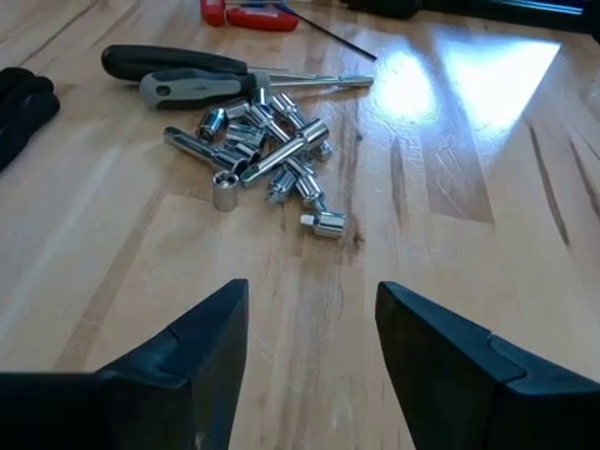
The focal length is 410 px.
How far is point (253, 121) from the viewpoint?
0.986 feet

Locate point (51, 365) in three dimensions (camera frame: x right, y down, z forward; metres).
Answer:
(-0.117, 0.066, 0.179)

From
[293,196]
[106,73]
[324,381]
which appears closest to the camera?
[324,381]

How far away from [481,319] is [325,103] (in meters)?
0.21

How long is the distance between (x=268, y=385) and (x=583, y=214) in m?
0.26

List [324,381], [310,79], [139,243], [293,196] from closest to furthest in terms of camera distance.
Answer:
[324,381] < [139,243] < [293,196] < [310,79]

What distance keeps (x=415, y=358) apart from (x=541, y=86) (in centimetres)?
43.2

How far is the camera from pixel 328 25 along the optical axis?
1.494 ft

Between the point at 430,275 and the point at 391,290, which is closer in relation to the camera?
the point at 391,290

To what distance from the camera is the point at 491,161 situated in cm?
32.7

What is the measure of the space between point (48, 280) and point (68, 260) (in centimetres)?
1.5

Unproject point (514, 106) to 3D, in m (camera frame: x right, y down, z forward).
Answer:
(0.195, -0.108, 0.388)

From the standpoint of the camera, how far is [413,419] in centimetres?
8.5

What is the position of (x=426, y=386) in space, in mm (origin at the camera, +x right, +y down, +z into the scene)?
(24, 31, 79)

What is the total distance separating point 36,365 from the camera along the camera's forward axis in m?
0.18

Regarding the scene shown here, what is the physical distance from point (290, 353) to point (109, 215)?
138 millimetres

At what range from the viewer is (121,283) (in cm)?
21.1

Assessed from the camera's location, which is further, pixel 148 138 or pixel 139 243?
pixel 148 138

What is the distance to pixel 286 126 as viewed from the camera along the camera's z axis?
0.31 meters

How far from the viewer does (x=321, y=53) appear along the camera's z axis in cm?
41.2

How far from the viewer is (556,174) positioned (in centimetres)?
32.8

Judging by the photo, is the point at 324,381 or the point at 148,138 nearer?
the point at 324,381

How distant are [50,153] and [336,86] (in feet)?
0.80
